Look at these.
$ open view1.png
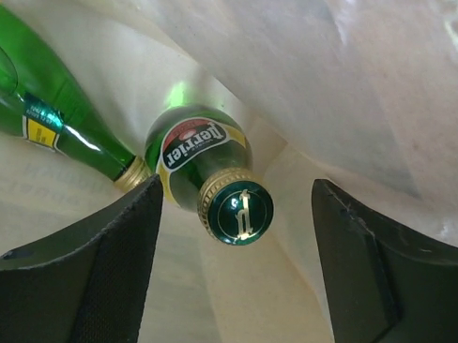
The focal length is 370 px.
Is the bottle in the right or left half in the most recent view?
left
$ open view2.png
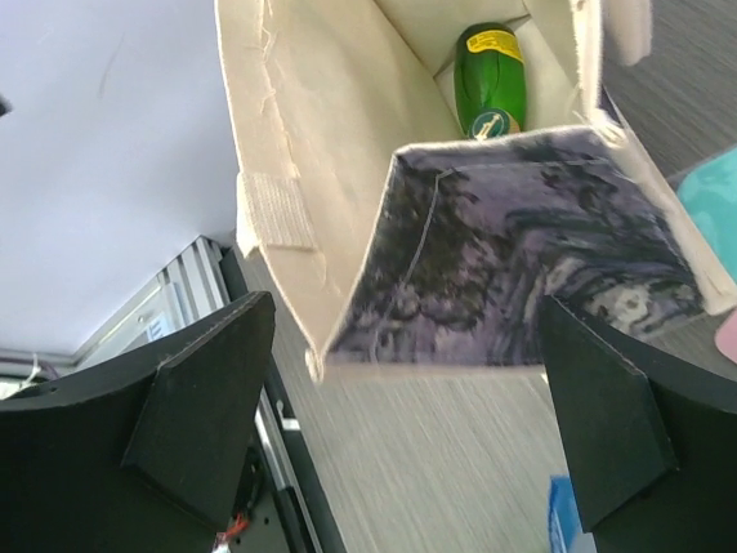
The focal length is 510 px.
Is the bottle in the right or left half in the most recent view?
right
